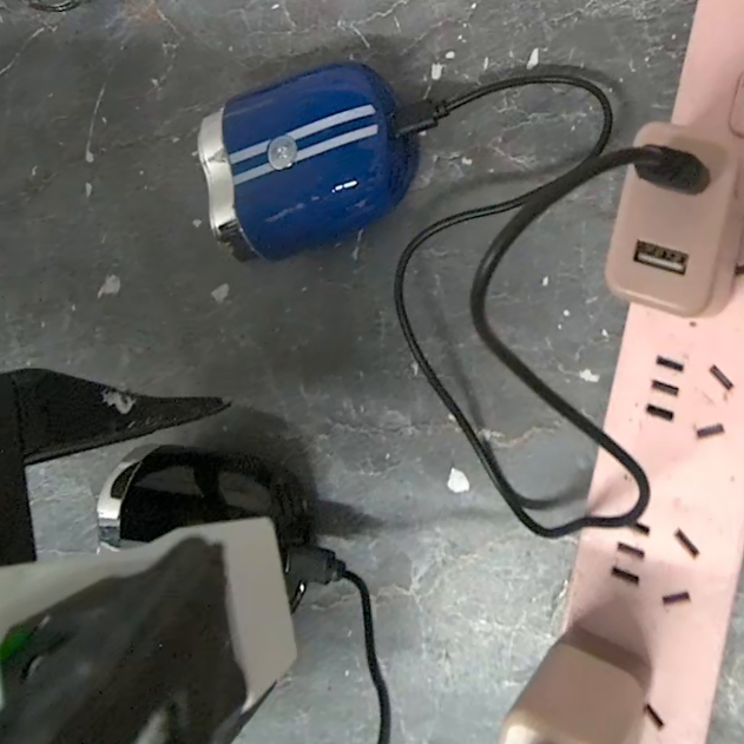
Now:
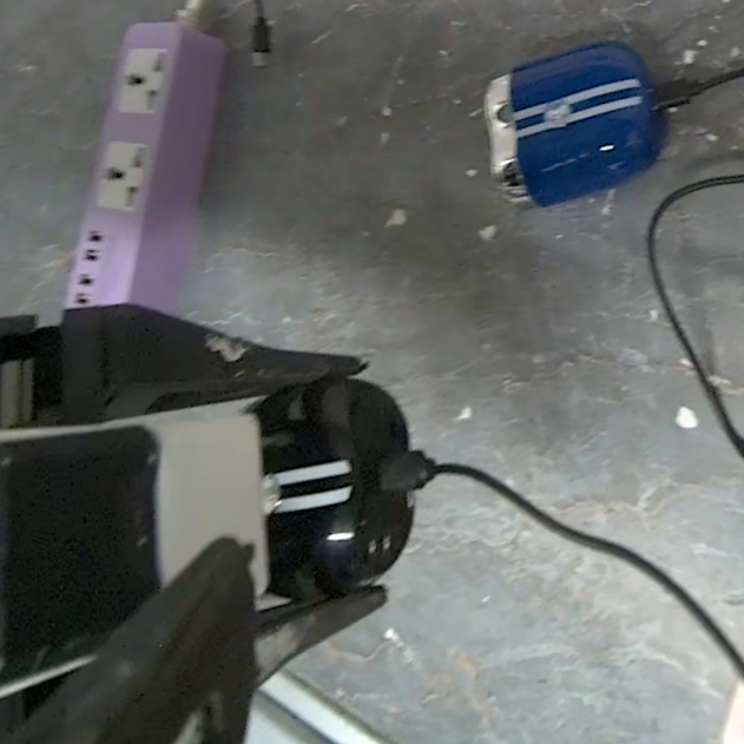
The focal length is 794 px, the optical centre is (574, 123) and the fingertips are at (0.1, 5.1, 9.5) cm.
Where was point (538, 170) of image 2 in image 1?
[263, 220]
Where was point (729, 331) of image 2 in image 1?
[496, 378]
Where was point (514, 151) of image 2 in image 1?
[233, 200]
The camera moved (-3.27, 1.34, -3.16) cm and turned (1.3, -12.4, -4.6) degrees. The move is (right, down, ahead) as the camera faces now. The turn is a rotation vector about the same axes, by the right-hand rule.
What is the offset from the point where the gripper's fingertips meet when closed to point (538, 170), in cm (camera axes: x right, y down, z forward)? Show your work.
Match in image 1: (263, 220)
Lens distortion: small
Without the rotation = (263, 220) rotated by (-1.3, 12.4, 4.6) degrees = (441, 215)
Disparity in x = 441 − 538 = -97 px
Pixels from centre = 441 − 574 = -133 px
Depth = (focal length × move right − pixels from centre × move ahead) / disparity = (794 × (-3.27) − (-133) × (-3.16)) / (-97) = (-2596.38 − 420.28) / (-97) = -3016.66 / (-97) = 31.1 cm
Right of the camera = (x − centre x) × depth / focal length = (538 − 574) × 31.1 / 794 = -1.4 cm
Down from the camera = (y − centre y) × depth / focal length = (170 − 123) × 31.1 / 794 = 1.8 cm
From the fingertips = (right, down, depth) − fingertips = (-1.4, 1.8, 31.1) − (0.1, 5.1, 9.5) = (-1.5, -3.3, 21.6) cm
Between the fingers? no
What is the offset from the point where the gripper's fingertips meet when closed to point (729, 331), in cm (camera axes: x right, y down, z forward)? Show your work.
Match in image 1: (496, 378)
Lens distortion: small
Without the rotation = (496, 378) rotated by (-1.3, 12.4, 4.6) degrees = (647, 398)
Disparity in x = 647 − 729 = -82 px
Pixels from centre = 647 − 574 = 73 px
Depth = (focal length × move right − pixels from centre × move ahead) / disparity = (794 × (-3.27) − 73 × (-3.16)) / (-82) = (-2596.38 − (-230.68)) / (-82) = -2365.7 / (-82) = 28.8 cm
Right of the camera ≈ 5.6 cm
Down from the camera ≈ 7.1 cm
From the fingertips = (right, down, depth) − fingertips = (5.6, 7.1, 28.8) − (0.1, 5.1, 9.5) = (5.5, 2.0, 19.3) cm
Between the fingers? no
